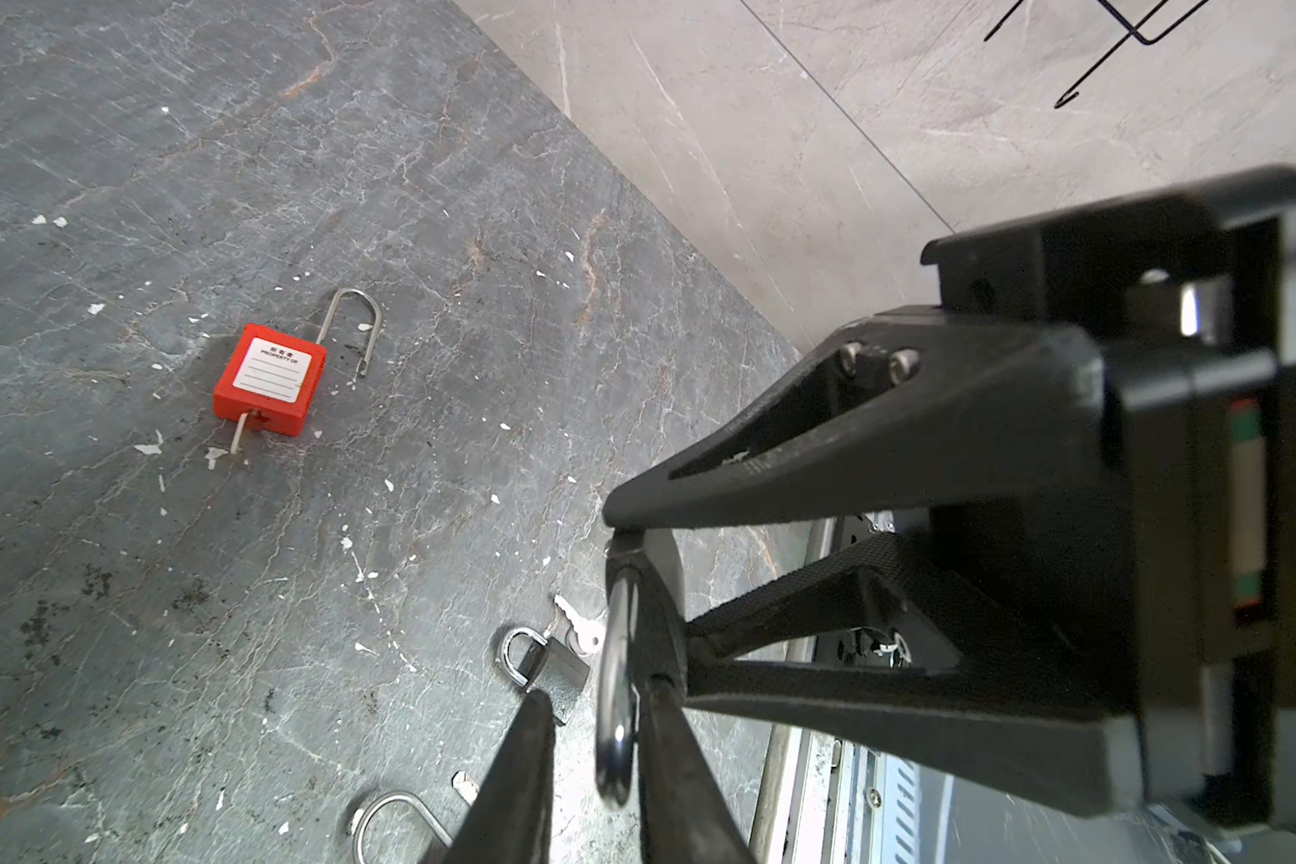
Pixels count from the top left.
(1) If the red padlock near (273, 374) and the small black padlock near (556, 671) traded places, would the small black padlock near (556, 671) end up to the left or right of the red padlock near (273, 374)?
A. right
B. left
Solution: B
(2) Which of the small black padlock near (556, 671) or the red padlock near (273, 374) leaves more empty space between itself and the top of the image?
A. the red padlock
B. the small black padlock
Solution: B
(3) To push the red padlock near (273, 374) off the nearer of the photo's left and right edges, which side of it do I poke, left or right?
A. left
B. right
Solution: B
